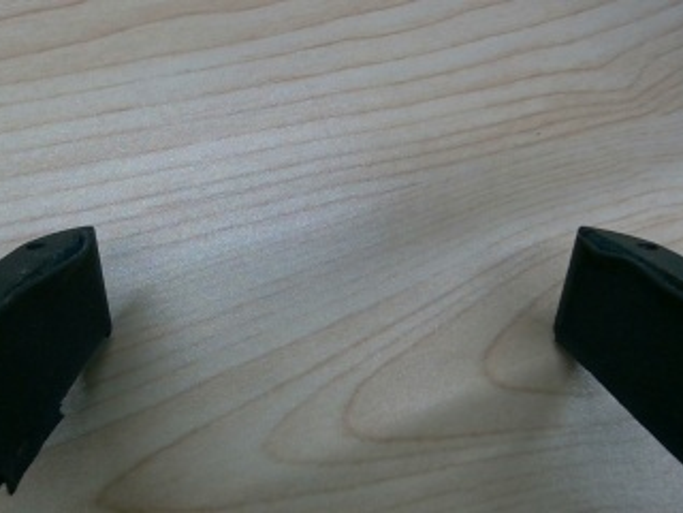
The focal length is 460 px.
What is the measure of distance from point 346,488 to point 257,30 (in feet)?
0.391

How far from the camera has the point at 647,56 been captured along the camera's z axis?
0.460 feet

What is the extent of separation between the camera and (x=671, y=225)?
0.120 metres

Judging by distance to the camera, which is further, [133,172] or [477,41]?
[477,41]

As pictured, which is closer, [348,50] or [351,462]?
[351,462]

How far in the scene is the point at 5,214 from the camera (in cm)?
10.3

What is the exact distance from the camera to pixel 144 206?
107mm

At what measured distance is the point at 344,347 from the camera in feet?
0.334

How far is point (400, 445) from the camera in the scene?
9.6 cm

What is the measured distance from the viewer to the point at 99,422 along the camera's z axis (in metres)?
0.091

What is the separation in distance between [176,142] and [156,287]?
0.038 m

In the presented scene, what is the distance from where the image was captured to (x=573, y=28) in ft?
0.465

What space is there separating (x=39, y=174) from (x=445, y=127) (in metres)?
0.103

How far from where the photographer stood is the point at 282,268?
0.349 feet

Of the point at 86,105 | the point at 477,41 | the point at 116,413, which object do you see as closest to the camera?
the point at 116,413

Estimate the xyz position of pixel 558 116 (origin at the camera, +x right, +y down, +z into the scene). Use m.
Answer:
(0.058, -0.038, 0.129)

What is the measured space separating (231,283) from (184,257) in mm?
13

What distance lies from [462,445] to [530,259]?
0.046 metres

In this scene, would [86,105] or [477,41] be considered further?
[477,41]

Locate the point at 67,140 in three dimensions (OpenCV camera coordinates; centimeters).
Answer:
(-6.9, -2.9, 11.1)

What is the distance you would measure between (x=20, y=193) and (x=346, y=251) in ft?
0.262

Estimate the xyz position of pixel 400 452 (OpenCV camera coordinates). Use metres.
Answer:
(0.012, 0.040, 0.096)

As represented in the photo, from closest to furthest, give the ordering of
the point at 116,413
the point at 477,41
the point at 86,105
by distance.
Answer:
the point at 116,413 → the point at 86,105 → the point at 477,41
